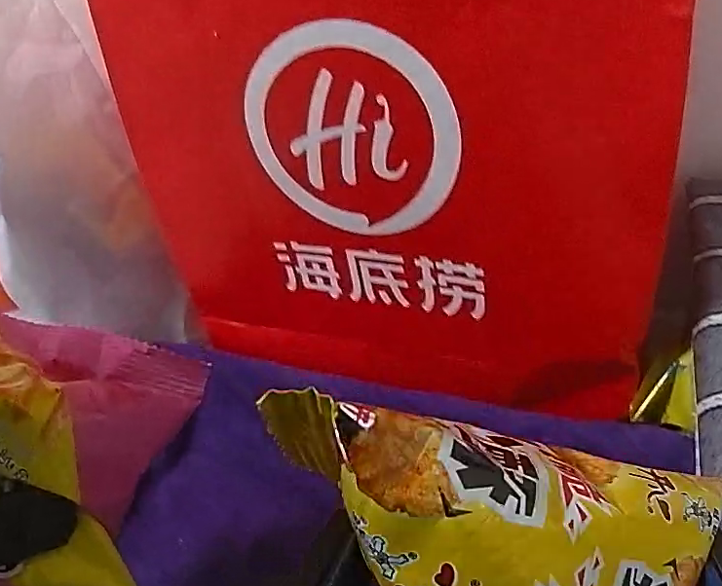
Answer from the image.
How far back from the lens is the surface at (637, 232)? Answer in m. 0.190 meters or so.
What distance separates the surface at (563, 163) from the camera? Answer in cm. Estimated at 18.4 centimeters.
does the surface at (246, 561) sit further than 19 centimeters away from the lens Yes
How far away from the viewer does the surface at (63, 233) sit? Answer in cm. About 29.2 centimeters from the camera.
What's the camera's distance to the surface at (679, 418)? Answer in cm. The camera is 23.2 centimeters from the surface at (679, 418).
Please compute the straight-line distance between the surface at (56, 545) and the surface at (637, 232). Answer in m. About 0.210 meters, straight-line.
